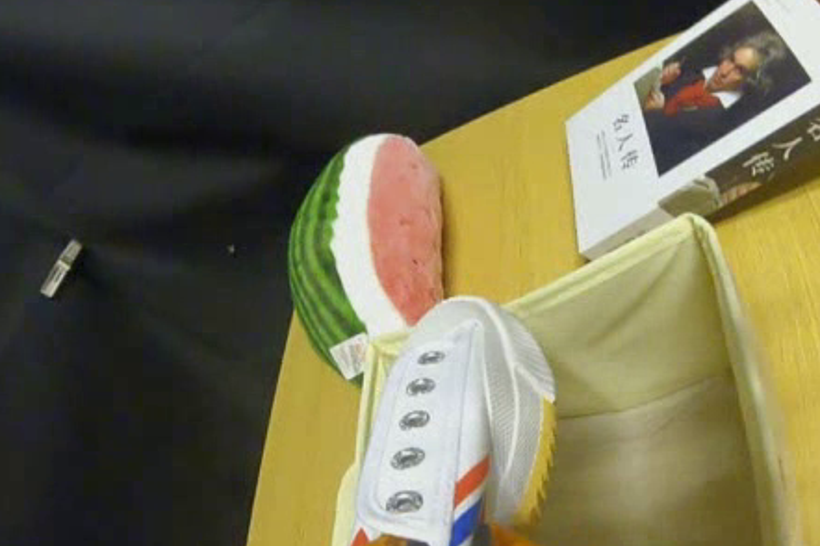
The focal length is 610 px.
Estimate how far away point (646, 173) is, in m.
0.43
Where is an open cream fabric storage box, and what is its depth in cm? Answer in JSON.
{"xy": [720, 465], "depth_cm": 33.5}
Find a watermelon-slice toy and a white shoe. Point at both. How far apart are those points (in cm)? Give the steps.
Watermelon-slice toy: at (370, 249), depth ≈ 49.2 cm
White shoe: at (449, 426), depth ≈ 15.1 cm
Offset across the image ≈ 10.0 cm
Depth offset = 49.2 - 15.1 = 34.1 cm
Straight-line distance = sqrt(offset across the image^2 + depth offset^2) = sqrt(10.0^2 + 34.1^2) = 35.5 cm
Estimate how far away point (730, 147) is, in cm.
36.6
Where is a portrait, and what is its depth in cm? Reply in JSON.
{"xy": [720, 110], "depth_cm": 38.7}
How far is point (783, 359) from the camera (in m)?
0.35
